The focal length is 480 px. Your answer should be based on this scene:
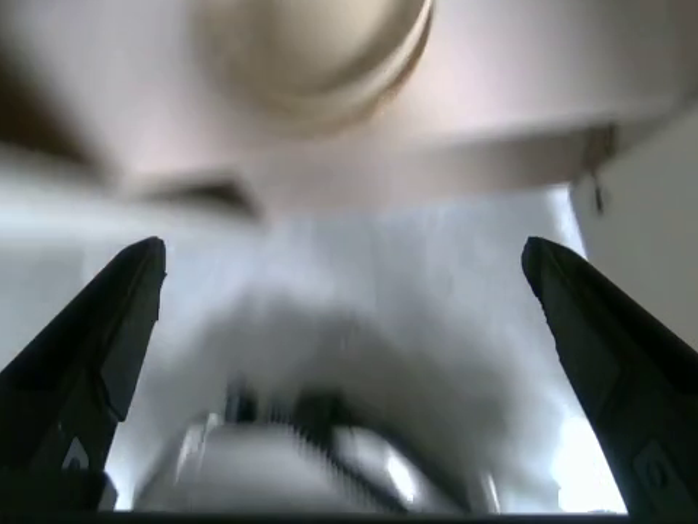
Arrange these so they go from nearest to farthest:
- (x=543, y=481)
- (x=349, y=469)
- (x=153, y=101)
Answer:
(x=153, y=101) < (x=349, y=469) < (x=543, y=481)

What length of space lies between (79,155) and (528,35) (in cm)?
36.1

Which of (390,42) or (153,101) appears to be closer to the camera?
(390,42)

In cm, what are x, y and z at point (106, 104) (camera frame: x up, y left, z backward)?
(13.6, 20.9, -39.0)

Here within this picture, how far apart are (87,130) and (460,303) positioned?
21.79 inches

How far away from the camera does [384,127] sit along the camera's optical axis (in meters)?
0.335

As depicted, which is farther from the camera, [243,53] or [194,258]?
[194,258]

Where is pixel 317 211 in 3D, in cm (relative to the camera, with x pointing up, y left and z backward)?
(6.9, 4.6, -66.0)

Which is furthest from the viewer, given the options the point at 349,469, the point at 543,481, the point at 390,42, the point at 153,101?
the point at 543,481

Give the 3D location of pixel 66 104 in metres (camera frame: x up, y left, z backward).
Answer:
(0.135, 0.242, -0.384)

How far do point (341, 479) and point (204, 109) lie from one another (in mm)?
406

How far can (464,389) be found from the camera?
73.7cm

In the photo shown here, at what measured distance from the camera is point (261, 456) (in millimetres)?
543

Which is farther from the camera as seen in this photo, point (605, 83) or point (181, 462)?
point (181, 462)

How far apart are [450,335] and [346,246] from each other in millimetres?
212

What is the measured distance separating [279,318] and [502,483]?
427 millimetres

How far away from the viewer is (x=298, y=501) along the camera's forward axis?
1.751 feet

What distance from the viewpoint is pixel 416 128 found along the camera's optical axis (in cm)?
33.0

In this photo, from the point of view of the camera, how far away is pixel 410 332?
0.755m

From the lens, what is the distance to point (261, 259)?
0.806 m

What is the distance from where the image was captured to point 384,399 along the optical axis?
2.513ft

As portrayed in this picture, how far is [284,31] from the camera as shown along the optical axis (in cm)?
31.0

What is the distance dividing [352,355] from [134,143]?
50.0cm
